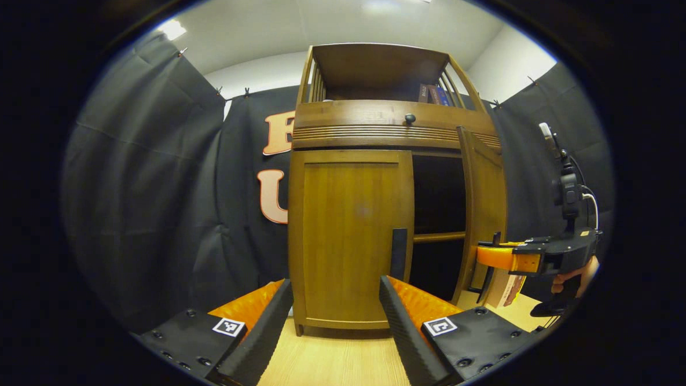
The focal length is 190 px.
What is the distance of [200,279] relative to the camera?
2.069 feet

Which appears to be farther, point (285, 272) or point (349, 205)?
point (285, 272)

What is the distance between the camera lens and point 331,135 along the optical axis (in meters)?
0.417

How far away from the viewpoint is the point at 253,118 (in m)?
1.002

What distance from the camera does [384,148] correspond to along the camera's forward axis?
0.411m

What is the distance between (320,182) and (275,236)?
0.666 metres

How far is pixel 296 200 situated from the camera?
1.314 ft

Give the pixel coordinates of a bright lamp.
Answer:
[171,29]

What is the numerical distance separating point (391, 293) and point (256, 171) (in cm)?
99.9

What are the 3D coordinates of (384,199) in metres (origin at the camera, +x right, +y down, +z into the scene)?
(0.090, 0.017, 0.398)

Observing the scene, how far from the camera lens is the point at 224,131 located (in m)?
0.960

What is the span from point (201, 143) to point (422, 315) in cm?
114.5

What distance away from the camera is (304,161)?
0.411 metres

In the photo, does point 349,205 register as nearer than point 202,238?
Yes

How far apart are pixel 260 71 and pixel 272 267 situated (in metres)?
1.798

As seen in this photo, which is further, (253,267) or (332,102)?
(253,267)

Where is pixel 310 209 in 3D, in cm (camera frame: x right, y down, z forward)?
(-7.2, 4.0, 40.0)

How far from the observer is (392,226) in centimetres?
39.1
